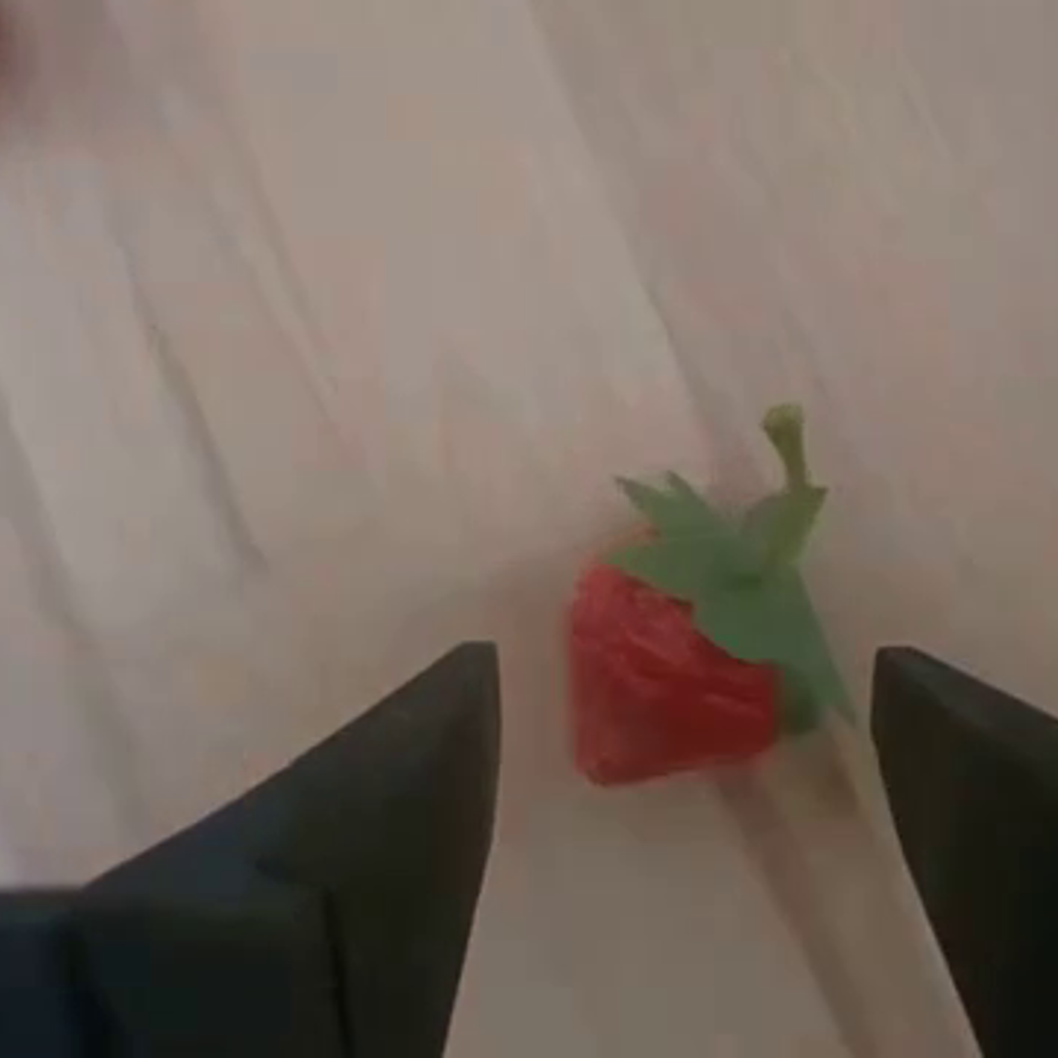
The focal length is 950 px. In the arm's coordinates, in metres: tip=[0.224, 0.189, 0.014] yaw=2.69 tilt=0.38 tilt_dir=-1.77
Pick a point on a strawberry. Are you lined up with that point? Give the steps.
Strawberry: pixel (700, 671)
Where the gripper would land: (709, 679)
Gap right in the picture ≈ 0.000 m
Gap up in the picture ≈ 0.001 m
Picture right, in the arm's axes = (cos(yaw), sin(yaw)) = (cos(2.69), sin(2.69)) = (-0.900, 0.436)
Picture up, in the arm's axes = (-sin(yaw), cos(yaw)) = (-0.436, -0.900)
Move = gap right × picture right + gap up × picture up = 0.000 × (-0.900, 0.436) + 0.001 × (-0.436, -0.900) = (0.000, -0.001) m
Goal = tip + move = (0.224, 0.189) + (0.000, -0.001) = (0.224, 0.188) m
Length of the move = √(0.000² + (-0.001)²) = 0.001 m
Lined up (within 0.02 m)? 0.001 < 0.02, so yes
